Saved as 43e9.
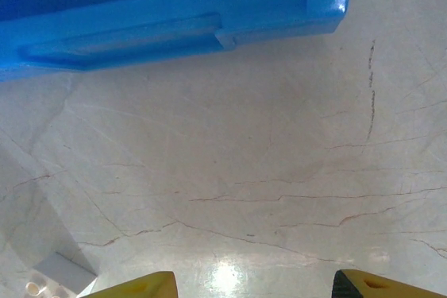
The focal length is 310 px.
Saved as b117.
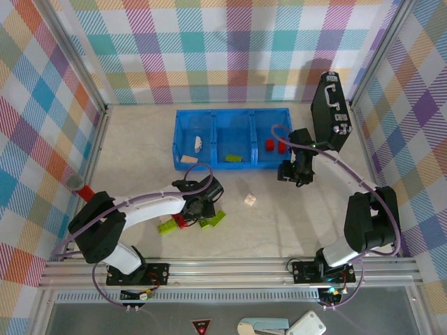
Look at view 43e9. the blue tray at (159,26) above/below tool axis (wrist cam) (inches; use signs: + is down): -2.8
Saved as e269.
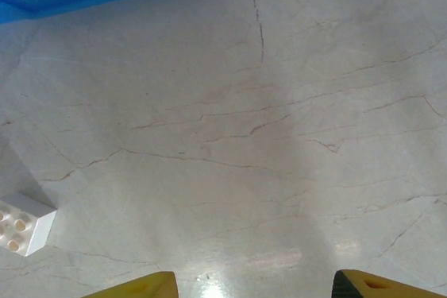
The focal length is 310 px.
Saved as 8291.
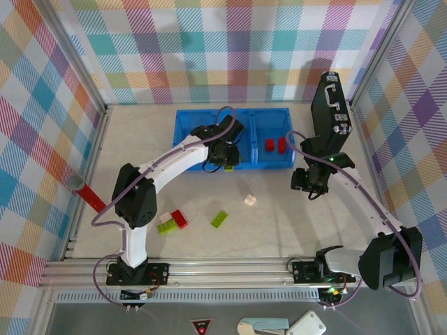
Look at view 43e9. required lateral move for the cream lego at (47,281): left
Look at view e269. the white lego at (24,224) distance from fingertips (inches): 7.4
